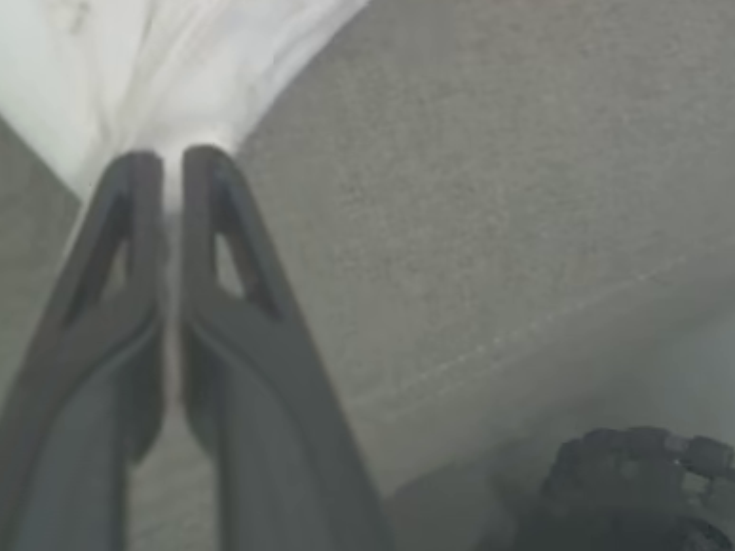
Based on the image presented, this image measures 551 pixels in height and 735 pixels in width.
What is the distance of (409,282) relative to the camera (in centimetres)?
23.5

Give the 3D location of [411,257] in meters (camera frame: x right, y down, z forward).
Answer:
(0.010, -0.006, 0.237)

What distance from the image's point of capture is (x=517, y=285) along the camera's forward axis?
0.254 m

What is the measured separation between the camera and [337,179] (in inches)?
8.98

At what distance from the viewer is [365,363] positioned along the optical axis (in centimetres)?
22.4

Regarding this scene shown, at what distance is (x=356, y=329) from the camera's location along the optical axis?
224 mm

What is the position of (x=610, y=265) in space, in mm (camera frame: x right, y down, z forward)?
(66, -5, 273)

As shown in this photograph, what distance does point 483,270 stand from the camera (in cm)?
24.8

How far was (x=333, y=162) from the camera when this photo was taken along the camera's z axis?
228 mm

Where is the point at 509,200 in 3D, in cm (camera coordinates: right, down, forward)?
(3.7, -2.1, 25.6)

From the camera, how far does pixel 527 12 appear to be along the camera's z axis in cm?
27.0

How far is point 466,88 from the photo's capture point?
0.254 metres
